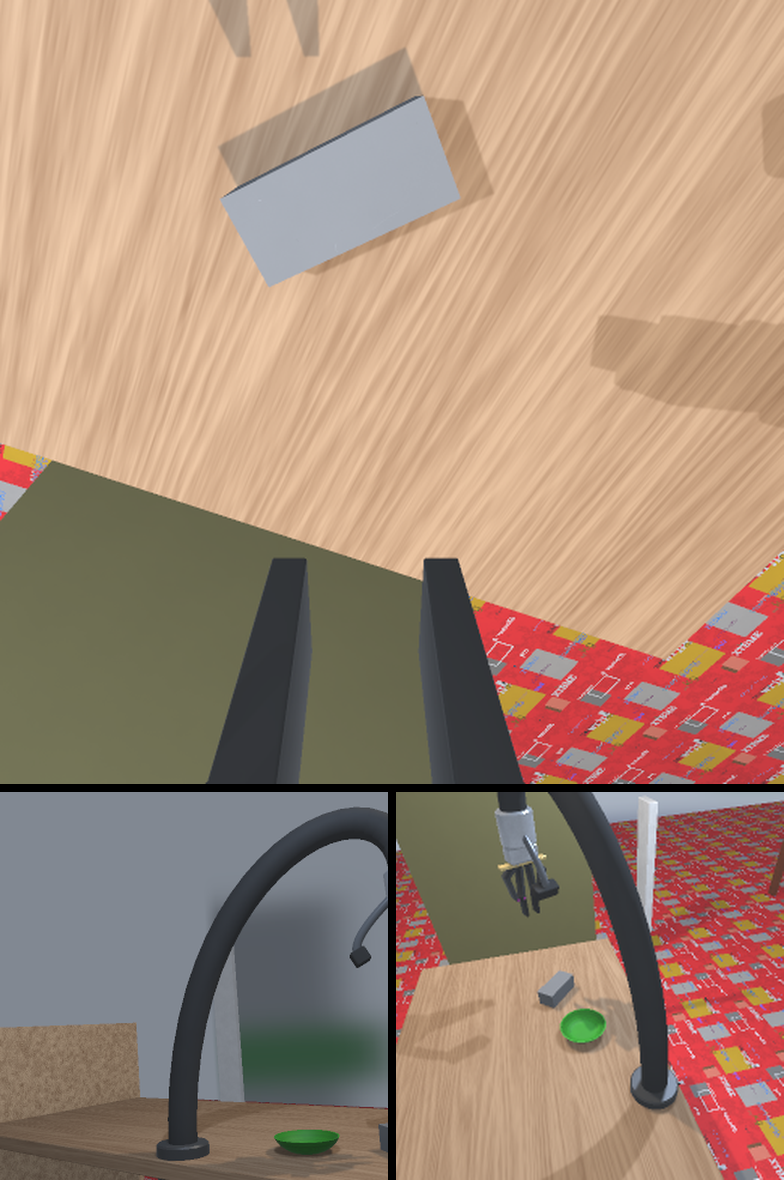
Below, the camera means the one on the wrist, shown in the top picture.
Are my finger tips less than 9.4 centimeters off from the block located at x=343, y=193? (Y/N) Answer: N
